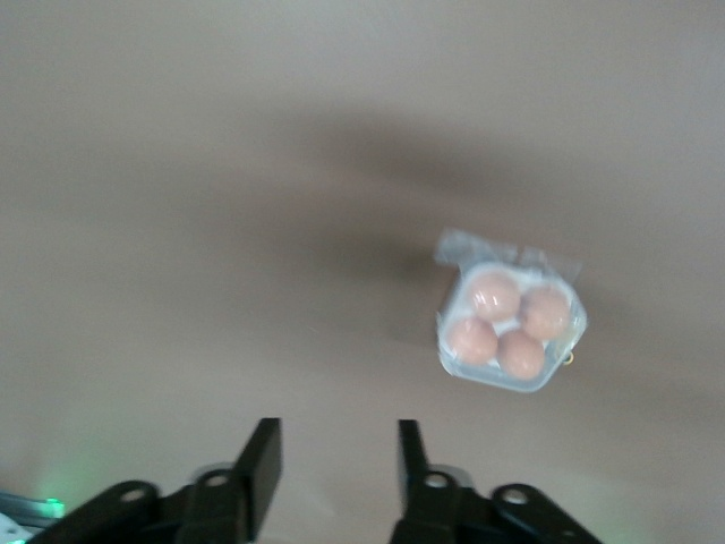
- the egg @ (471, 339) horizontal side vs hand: right
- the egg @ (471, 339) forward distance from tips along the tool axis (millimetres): 214
